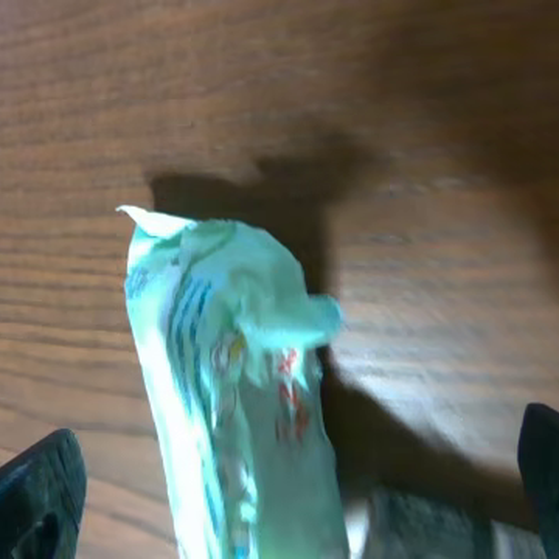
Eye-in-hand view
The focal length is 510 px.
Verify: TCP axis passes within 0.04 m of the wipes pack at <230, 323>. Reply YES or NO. YES.
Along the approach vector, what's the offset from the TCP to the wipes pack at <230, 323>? 25 mm from the fingertips.
